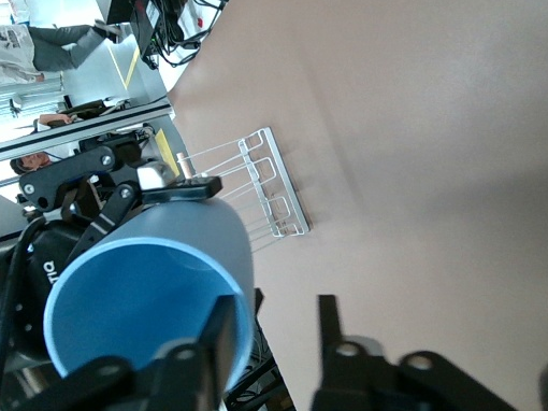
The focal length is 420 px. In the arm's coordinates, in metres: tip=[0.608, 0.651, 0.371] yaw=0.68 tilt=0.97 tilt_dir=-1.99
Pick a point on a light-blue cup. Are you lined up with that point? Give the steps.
Light-blue cup: pixel (142, 291)
Spot straight below the gripper: (276, 314)
Error right in the image: about -0.073 m
Error up in the image: about -0.025 m, ignoring height (the point only appears above the landing spot because of the viewpoint)
Image right, in the arm's axes = (cos(yaw), sin(yaw)) = (cos(0.68), sin(0.68)) = (0.778, 0.629)
Image up, in the arm's axes = (-sin(yaw), cos(yaw)) = (-0.629, 0.778)
Move = error right * image right + error up * image up = -0.073 * (0.778, 0.629) + (-0.025) * (-0.629, 0.778) = (-0.041, -0.065) m
Target = tip + move = (0.608, 0.651) + (-0.041, -0.065) = (0.567, 0.586) m
Distance to move = sqrt((-0.041)^2 + (-0.065)^2) = 0.077 m
Lined up (within 0.02 m)? 0.077 >= 0.02, so no
